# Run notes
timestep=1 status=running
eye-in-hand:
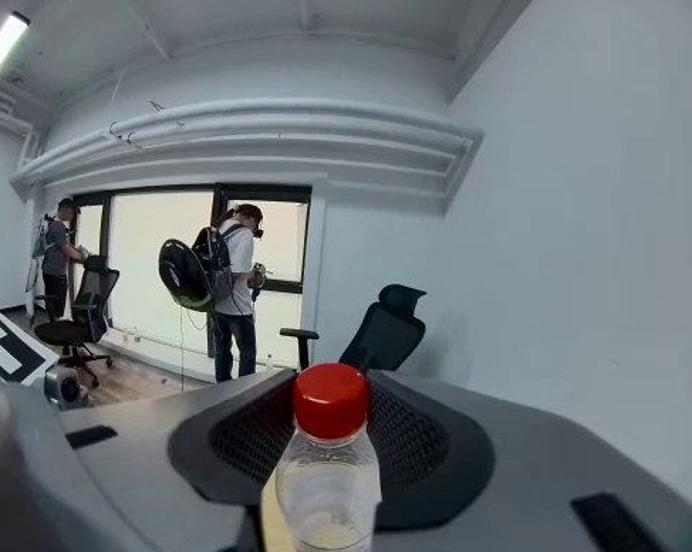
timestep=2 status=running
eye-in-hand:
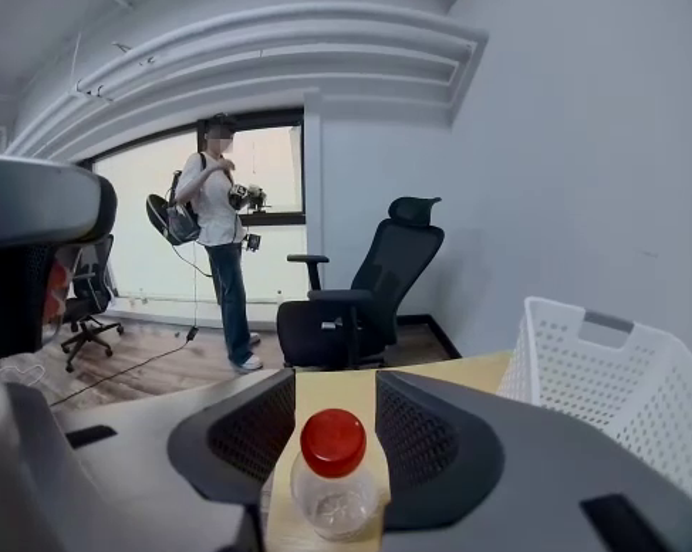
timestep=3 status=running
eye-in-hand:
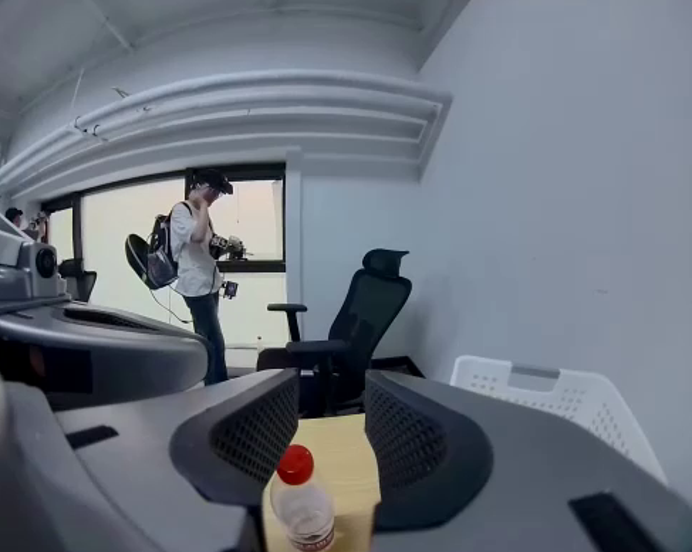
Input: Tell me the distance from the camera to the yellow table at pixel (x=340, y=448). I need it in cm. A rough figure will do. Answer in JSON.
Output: {"result_cm": 37}
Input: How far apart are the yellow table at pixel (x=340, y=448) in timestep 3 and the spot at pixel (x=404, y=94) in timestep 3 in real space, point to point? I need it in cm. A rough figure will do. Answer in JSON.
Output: {"result_cm": 162}
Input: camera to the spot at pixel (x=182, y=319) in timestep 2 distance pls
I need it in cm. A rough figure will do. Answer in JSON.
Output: {"result_cm": 166}
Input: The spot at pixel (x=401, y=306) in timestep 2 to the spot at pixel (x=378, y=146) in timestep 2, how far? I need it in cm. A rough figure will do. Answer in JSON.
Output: {"result_cm": 123}
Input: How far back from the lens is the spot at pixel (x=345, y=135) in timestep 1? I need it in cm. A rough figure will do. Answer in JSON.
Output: {"result_cm": 125}
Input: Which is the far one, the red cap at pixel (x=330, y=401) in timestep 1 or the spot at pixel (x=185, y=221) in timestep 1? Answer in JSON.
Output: {"result": "spot at pixel (x=185, y=221) in timestep 1"}
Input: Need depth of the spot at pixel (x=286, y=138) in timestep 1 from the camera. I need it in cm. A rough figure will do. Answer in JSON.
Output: {"result_cm": 135}
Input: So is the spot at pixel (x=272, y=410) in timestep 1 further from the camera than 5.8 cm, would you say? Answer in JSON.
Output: {"result": true}
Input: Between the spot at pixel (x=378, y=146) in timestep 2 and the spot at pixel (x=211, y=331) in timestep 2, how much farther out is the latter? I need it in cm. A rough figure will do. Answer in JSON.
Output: {"result_cm": 35}
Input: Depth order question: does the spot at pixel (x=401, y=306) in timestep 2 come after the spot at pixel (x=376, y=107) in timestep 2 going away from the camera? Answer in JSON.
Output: {"result": true}
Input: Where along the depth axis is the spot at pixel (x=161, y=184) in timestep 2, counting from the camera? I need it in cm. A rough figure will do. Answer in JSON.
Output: {"result_cm": 150}
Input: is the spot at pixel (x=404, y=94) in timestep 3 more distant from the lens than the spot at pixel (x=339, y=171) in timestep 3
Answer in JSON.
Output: {"result": false}
